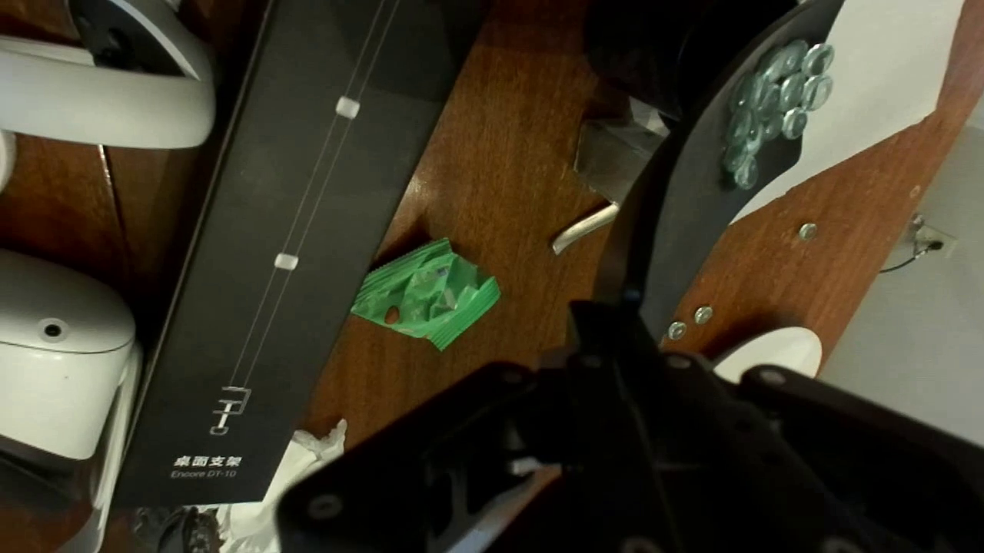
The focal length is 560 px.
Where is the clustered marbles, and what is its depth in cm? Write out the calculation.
Position in the image: (777, 100)
Edges: (722, 159), (828, 45)
Span in pixels = sqrt((828 - 722)^2 + (159 - 45)^2) = 156 px
Actual span: about 4.6 cm
Depth = focal length * actual span / span in pixels = 560 * 4.6 / 156 = 16.5 cm
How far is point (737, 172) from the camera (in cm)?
17.5
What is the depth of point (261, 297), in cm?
29.4
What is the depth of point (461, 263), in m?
0.395
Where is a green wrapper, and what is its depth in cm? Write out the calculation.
Position in the image: (430, 296)
Edges: (396, 332), (458, 255)
Span in pixels = sqrt((458 - 396)^2 + (332 - 255)^2) = 99 px
Actual span: about 6.9 cm
Depth = focal length * actual span / span in pixels = 560 * 6.9 / 99 = 39.0 cm
